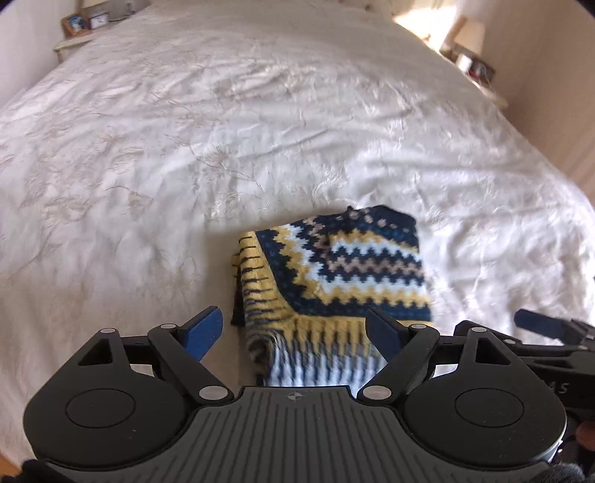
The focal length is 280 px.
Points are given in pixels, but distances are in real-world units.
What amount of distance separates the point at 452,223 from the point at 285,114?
37.1cm

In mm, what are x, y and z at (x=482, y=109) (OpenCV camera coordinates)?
(687, -514, 749)

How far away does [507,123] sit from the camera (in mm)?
735

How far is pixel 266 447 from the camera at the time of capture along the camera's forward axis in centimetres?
4.4

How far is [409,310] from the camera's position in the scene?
29.6 cm

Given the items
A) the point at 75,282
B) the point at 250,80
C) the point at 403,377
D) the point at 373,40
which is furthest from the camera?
the point at 373,40

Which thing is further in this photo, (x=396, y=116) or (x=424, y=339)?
(x=396, y=116)

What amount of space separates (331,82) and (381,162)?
302 mm

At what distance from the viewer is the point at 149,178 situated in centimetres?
36.2

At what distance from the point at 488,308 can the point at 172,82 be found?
0.777 metres

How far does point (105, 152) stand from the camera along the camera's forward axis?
1.217 ft

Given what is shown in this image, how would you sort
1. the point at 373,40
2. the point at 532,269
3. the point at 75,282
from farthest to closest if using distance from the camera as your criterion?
the point at 373,40 → the point at 532,269 → the point at 75,282

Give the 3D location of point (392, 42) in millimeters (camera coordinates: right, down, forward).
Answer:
(418, -903, 909)

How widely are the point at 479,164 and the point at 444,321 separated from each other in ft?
1.464

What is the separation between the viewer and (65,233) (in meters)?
0.291

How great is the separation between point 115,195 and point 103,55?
701 millimetres

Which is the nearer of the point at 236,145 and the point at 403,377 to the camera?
the point at 403,377

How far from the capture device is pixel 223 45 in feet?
2.125

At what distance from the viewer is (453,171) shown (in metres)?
0.500

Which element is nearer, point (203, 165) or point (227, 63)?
point (203, 165)

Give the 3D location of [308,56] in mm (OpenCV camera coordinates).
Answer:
(33, -568, 674)

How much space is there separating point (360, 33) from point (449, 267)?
3.547 feet

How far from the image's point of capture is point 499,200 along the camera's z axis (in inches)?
17.72
